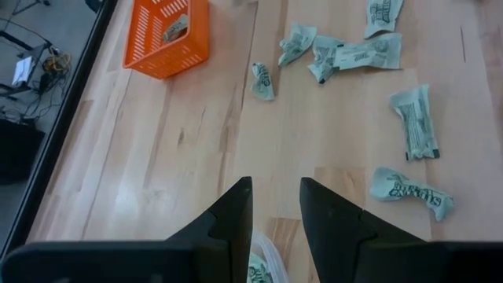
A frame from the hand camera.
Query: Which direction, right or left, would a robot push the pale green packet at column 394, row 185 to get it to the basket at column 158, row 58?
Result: Left
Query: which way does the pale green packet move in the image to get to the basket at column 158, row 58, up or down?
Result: Up
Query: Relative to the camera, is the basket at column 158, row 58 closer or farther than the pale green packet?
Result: Farther
